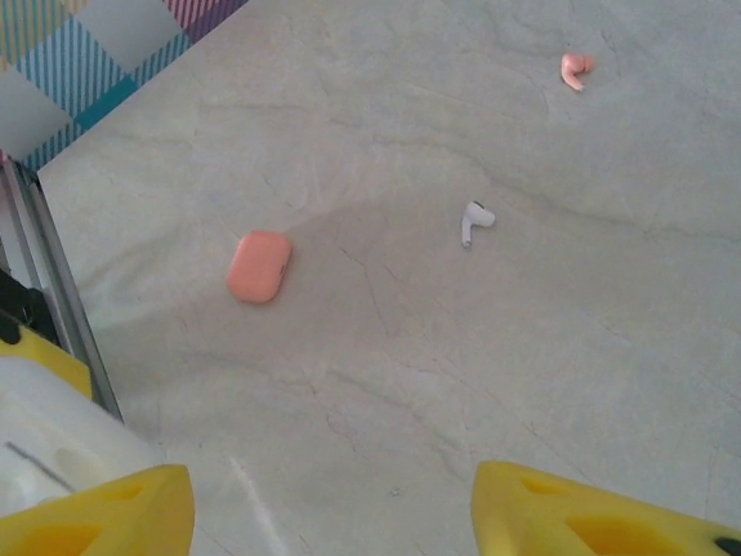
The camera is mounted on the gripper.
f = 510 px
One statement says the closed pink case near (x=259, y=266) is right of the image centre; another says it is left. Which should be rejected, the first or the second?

The first

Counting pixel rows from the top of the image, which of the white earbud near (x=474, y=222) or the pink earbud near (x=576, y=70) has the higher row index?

The white earbud

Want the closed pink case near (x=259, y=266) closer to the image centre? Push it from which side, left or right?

Left

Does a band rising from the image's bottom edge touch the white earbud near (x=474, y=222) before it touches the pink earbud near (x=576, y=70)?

Yes

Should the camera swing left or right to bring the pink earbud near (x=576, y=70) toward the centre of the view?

Right

